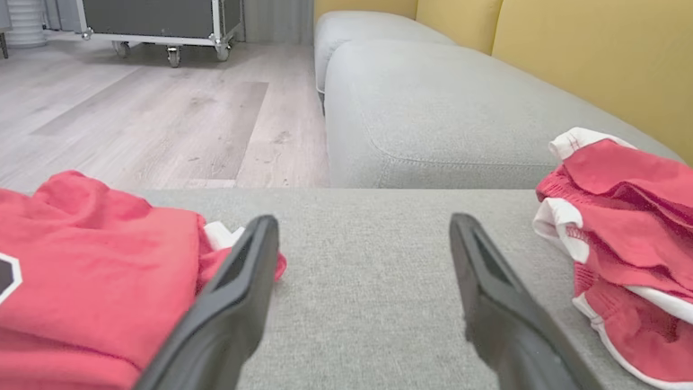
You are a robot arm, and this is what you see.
**Question:** What's the distance between point (544,0) and point (79,385)? In mm, please. Number only.
**Answer:** 1443

**Question:** Assess if point (79,385) is at a larger distance from the camera than point (152,119).
**Answer:** no

**Question:** distance camera point (544,0)
In mm, please. Number only.
**Answer:** 1260

**Question:** How much is the distance from point (412,77) to point (57,109)? In mm, please. Number only.
**Answer:** 1471

**Question:** I'm trying to figure out if point (412,77) or point (57,109) is closer to the camera. Which?
**Answer:** point (412,77)

**Question:** Estimate the distance from the camera to point (667,84). In mm, please. Number only.
**Answer:** 798

**Question:** Estimate depth: point (144,341). In mm, please. Number only.
**Answer:** 180

**Question:** In the actual world, point (667,84) is how far from point (144,341)? In mm, please. Number only.
**Answer:** 966

